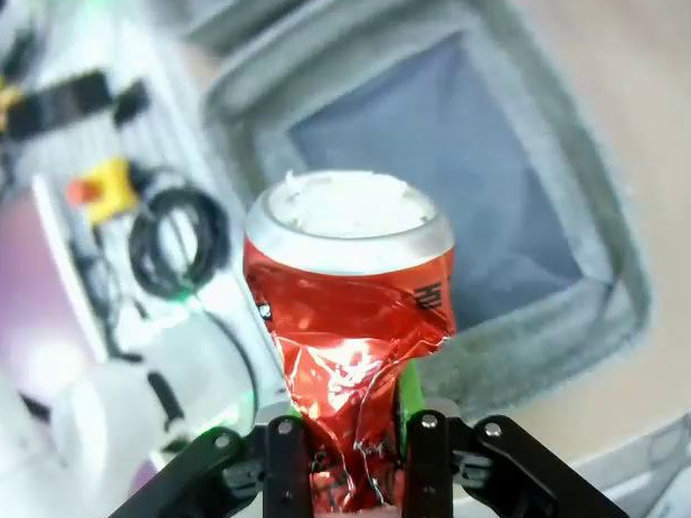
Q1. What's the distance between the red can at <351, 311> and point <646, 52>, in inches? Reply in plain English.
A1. Going straight from the red can at <351, 311> to point <646, 52> covers 13.6 inches.

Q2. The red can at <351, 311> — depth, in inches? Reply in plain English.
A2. The red can at <351, 311> appears at a camera distance of 4.0 inches.

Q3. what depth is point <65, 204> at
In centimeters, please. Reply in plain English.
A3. The estimated depth of point <65, 204> from the camera is 55.5 centimeters.

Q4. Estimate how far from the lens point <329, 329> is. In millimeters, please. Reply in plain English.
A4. The depth of point <329, 329> is 103 millimeters.

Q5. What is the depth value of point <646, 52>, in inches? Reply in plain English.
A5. Looking through the camera, point <646, 52> is about 9.5 inches away.

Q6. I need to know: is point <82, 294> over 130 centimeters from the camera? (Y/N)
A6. N.

